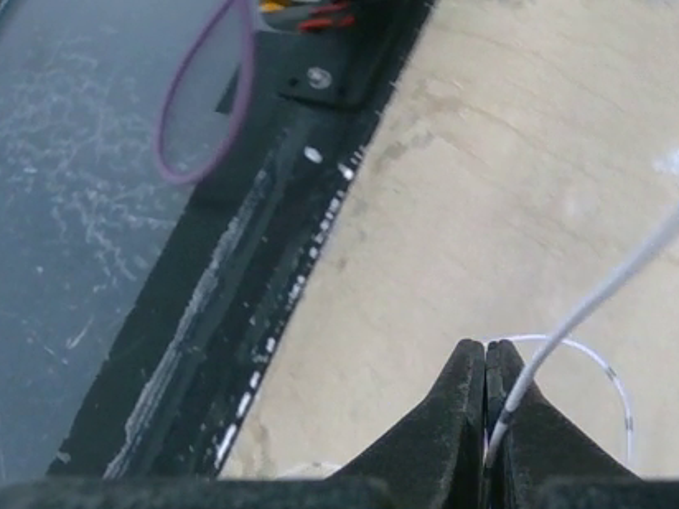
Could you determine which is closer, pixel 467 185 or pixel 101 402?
pixel 467 185

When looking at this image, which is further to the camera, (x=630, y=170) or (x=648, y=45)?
(x=648, y=45)

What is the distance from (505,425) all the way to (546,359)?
0.807 feet

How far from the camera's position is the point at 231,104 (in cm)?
51.1

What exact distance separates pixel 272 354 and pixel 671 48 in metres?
0.275

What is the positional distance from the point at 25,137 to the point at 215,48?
17.9cm

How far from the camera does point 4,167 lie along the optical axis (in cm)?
61.9

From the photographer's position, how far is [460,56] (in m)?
0.430

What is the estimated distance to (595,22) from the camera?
1.271ft

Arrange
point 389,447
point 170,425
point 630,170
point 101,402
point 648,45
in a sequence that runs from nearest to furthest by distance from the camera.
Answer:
point 389,447 < point 630,170 < point 648,45 < point 170,425 < point 101,402

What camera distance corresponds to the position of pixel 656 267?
1.032 ft

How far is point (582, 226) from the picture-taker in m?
0.344

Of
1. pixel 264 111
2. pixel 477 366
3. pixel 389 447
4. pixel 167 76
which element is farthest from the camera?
pixel 167 76

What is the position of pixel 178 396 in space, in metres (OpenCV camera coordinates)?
(-0.089, 0.082, 0.434)

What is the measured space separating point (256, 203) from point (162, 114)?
0.413ft

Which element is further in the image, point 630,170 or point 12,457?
point 12,457

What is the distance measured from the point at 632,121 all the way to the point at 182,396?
29.3cm

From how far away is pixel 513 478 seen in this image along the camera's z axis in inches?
3.00

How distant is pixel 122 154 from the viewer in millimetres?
550

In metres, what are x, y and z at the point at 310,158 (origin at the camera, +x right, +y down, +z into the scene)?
(-0.015, -0.058, 0.456)

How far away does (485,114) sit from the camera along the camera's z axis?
40.4 centimetres

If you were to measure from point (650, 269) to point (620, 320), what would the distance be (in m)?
0.028

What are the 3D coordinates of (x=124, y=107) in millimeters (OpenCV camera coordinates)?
(-152, -106, 571)
